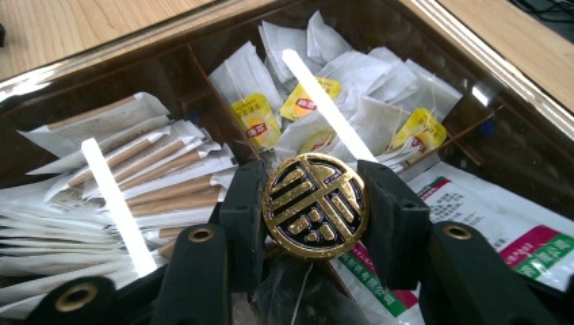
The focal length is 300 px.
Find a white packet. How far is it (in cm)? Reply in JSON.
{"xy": [58, 137], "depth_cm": 15.2}
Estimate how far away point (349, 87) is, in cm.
15.7
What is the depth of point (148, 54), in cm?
16.1
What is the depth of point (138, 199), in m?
0.140
